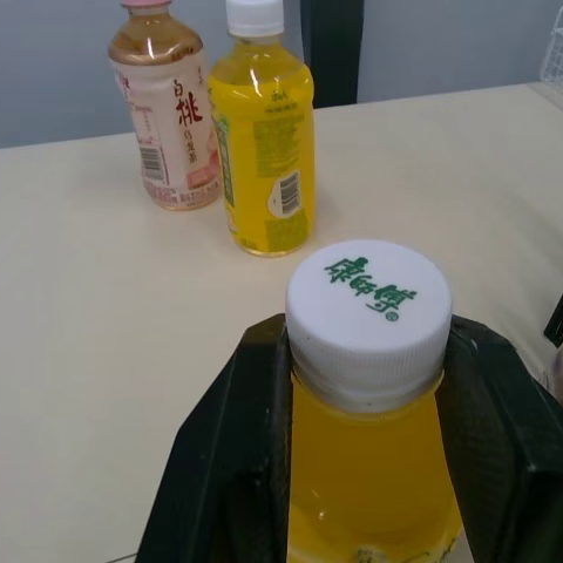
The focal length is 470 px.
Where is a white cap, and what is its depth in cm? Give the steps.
Location: (368, 302)
Edges: (286, 326), (448, 326)
Size in pixels = 448 - 286 = 162 px
Physical size ≈ 2.8 cm
Distance = focal length × physical size / size in pixels = 470 × 2.8 / 162 = 8.1 cm
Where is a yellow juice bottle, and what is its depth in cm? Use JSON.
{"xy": [262, 88], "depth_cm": 24.7}
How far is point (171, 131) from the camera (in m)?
0.319
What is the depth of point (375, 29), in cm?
63.3
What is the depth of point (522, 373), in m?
0.073
